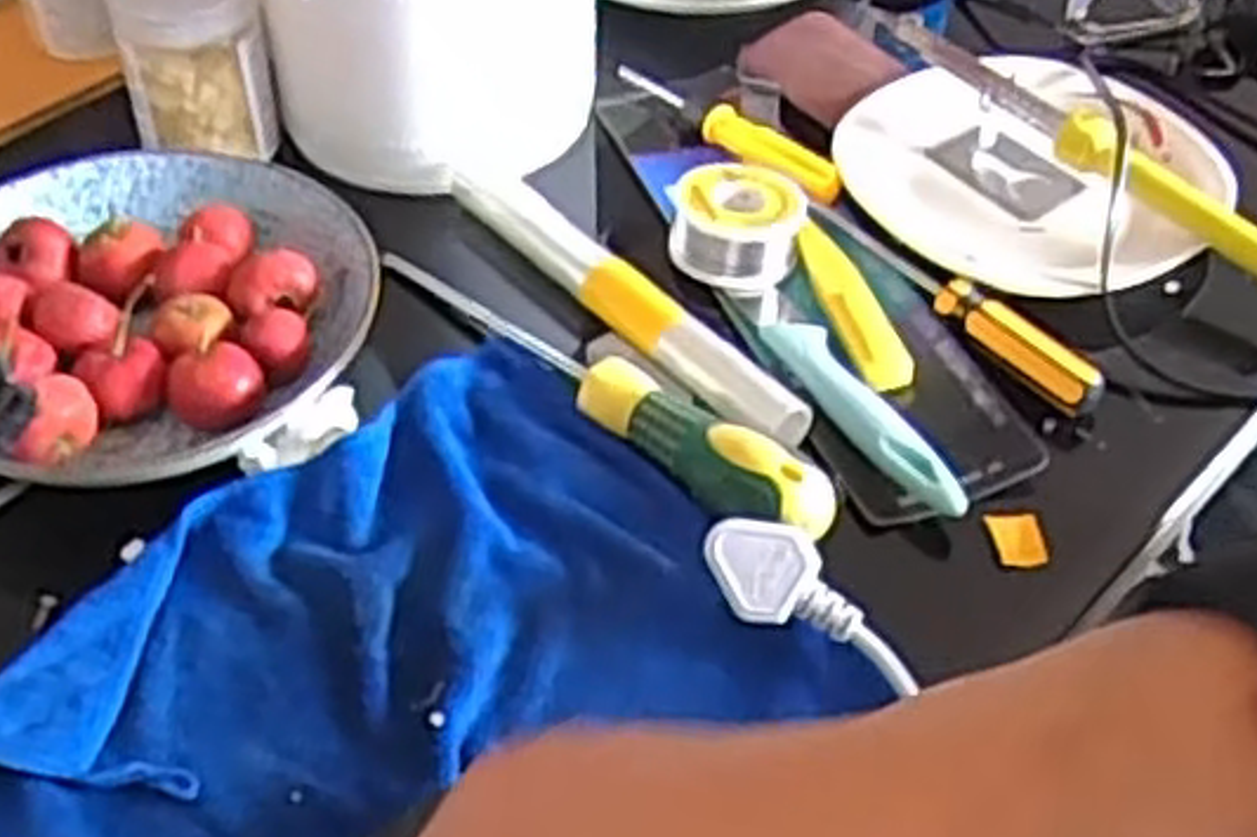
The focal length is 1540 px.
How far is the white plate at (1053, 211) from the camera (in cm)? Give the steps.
Edges: (842, 115), (1206, 247)
Actual size ≈ 17.4 cm
Size in the image = sqrt((1206 - 842)^2 + (247 - 115)^2) = 387 px
Distance = focal length * actual size / size in the image = 1540 * 17.4 / 387 = 69.2 cm
